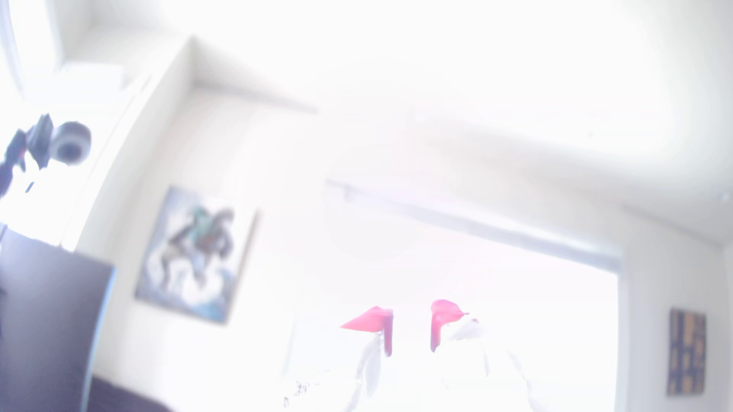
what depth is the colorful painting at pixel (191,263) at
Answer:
Relative to the camera, the colorful painting at pixel (191,263) sits at a depth of 112.4 cm.
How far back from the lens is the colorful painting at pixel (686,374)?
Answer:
The colorful painting at pixel (686,374) appears at a camera distance of 132.3 cm.
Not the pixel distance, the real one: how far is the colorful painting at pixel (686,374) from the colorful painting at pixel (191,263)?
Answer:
The distance of the colorful painting at pixel (686,374) from the colorful painting at pixel (191,263) is about 173.1 cm.
